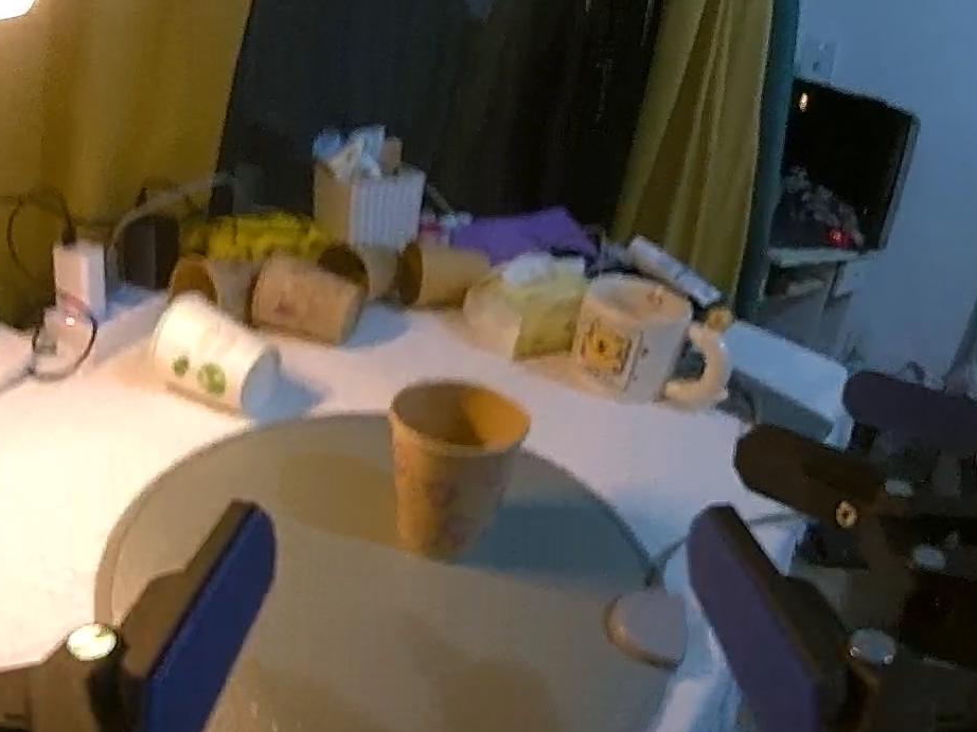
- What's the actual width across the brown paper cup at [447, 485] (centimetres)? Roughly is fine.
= 6
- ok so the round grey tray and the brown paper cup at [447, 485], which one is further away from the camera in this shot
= brown paper cup
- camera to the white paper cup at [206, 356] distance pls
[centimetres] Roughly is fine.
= 43
